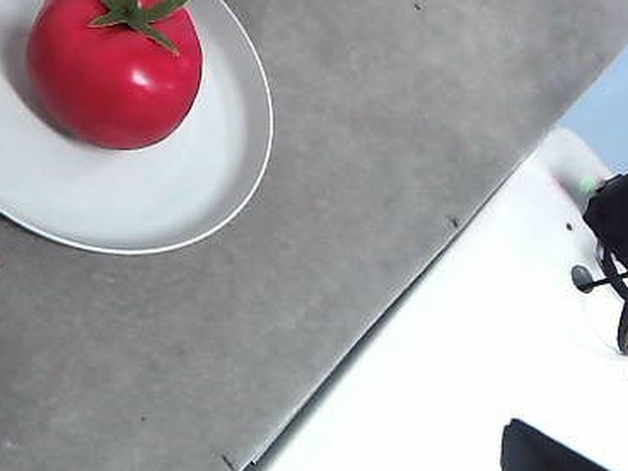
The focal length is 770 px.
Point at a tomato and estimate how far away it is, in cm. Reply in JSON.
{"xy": [111, 48], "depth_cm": 33.0}
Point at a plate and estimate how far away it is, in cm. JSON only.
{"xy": [161, 197], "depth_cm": 39.1}
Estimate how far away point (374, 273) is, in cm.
44.1
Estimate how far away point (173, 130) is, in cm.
37.4
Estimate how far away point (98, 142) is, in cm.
36.5
